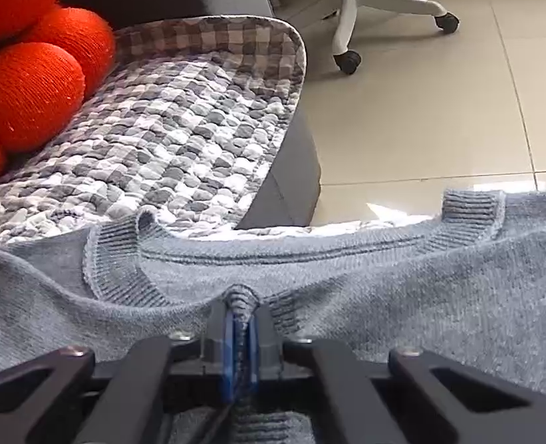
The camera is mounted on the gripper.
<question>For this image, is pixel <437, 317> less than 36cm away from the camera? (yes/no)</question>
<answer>yes</answer>
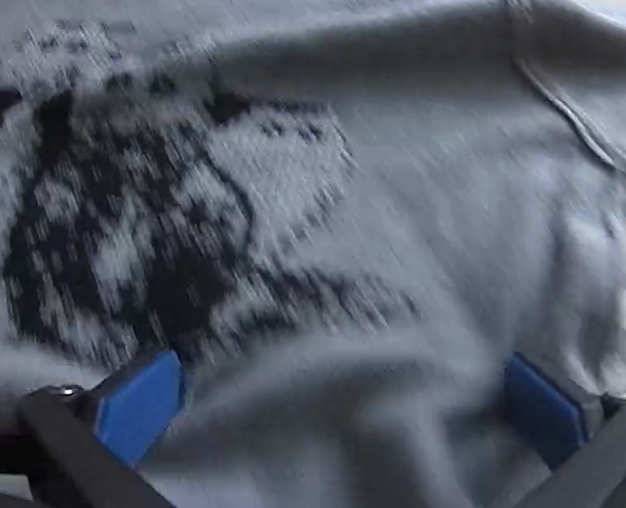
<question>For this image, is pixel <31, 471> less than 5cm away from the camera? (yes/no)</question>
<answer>no</answer>
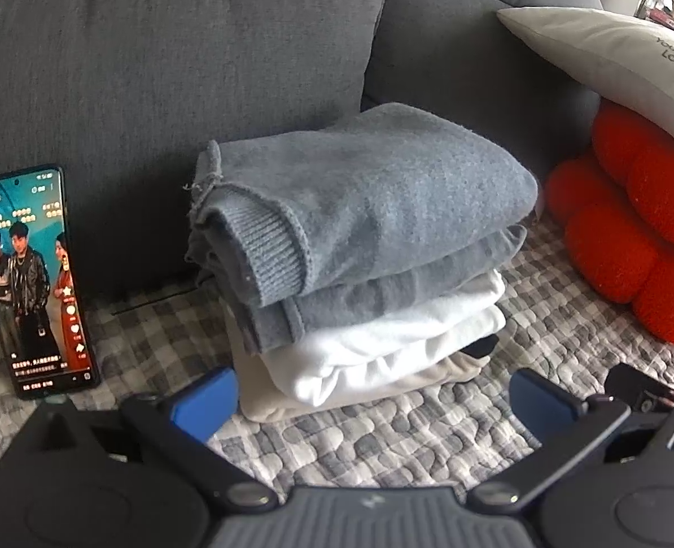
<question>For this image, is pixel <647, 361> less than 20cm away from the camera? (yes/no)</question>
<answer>no</answer>
